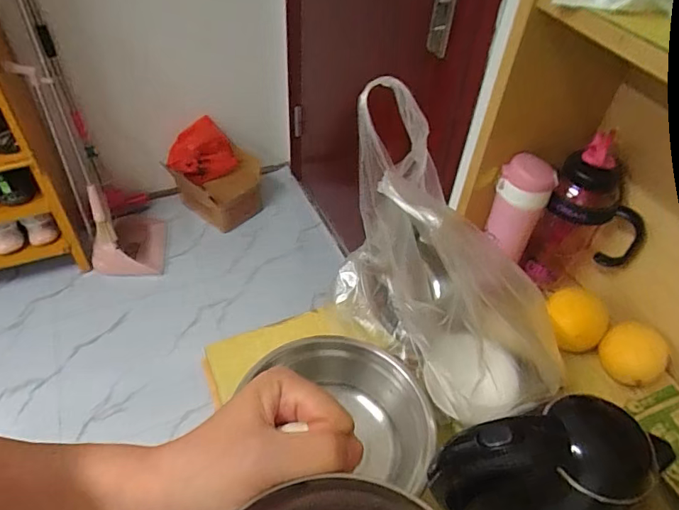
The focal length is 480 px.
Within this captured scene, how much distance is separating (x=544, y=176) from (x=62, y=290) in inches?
68.71

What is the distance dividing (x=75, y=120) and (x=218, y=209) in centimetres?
58.3

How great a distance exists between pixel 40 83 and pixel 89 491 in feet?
5.051

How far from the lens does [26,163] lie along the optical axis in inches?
58.80

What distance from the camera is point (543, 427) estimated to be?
0.411m

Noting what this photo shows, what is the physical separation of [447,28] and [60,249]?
1.502 metres

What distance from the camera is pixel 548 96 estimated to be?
59.0 cm

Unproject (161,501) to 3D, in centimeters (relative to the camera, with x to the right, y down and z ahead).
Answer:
(-8.5, 11.8, 23.0)

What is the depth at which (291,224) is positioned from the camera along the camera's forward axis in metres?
2.044

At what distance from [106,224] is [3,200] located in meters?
0.311

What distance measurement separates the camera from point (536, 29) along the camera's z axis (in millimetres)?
523

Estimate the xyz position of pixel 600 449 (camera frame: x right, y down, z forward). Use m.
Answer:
(0.222, 0.166, 0.409)

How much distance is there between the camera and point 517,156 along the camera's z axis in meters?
0.646

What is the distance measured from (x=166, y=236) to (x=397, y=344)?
60.29 inches

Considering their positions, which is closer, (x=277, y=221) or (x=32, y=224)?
(x=32, y=224)

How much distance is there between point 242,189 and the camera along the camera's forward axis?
6.204ft

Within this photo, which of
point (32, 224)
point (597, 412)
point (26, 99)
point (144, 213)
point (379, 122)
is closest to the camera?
point (597, 412)

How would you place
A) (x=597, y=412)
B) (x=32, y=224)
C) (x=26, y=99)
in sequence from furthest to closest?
(x=32, y=224) → (x=26, y=99) → (x=597, y=412)

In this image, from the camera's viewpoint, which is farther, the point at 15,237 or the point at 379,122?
the point at 15,237

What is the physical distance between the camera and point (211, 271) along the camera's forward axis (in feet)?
6.038

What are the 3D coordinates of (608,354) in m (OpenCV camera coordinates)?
(0.373, 0.138, 0.666)

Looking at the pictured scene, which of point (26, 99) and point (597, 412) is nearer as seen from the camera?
point (597, 412)

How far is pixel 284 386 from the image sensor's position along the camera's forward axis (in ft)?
0.828
